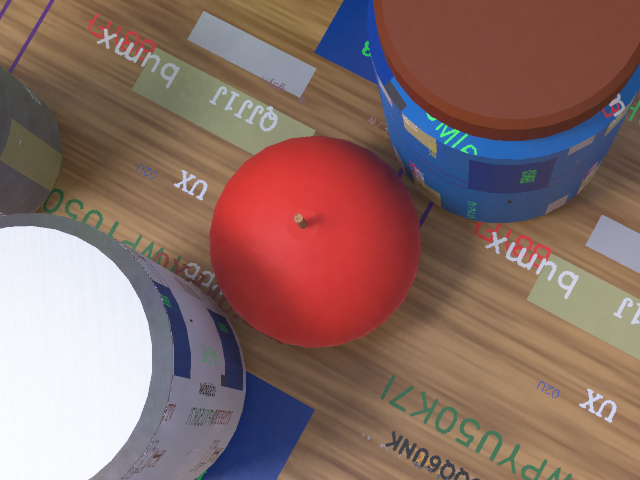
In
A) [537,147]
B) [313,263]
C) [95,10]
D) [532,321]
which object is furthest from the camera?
[95,10]

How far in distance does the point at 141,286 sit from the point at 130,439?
36mm

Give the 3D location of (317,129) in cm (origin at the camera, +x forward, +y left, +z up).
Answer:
(40.5, 0.1, 3.7)

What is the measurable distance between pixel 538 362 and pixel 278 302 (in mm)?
93

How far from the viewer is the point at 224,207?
354mm

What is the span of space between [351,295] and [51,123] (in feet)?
0.414

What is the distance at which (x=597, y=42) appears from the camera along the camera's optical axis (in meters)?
0.281

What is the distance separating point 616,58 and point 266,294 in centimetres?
12.0

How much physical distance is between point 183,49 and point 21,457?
0.175 m

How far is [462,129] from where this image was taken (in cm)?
29.2

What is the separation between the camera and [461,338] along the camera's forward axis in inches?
15.30

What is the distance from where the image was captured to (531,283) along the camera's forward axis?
0.389m

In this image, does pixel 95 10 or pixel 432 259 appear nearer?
pixel 432 259

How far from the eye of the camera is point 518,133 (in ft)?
0.936

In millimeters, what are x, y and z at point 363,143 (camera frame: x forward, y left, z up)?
(402, -14, 32)

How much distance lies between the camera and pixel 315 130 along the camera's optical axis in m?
0.405

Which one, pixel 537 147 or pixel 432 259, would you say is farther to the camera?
pixel 432 259

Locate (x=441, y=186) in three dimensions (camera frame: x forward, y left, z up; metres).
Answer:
(0.356, -0.036, 0.016)

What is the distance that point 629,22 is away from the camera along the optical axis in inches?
11.05

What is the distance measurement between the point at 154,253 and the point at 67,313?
4.51 inches

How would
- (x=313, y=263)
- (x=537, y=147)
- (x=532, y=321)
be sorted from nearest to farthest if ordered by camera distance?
(x=537, y=147) < (x=313, y=263) < (x=532, y=321)

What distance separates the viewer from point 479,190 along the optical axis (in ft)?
1.118
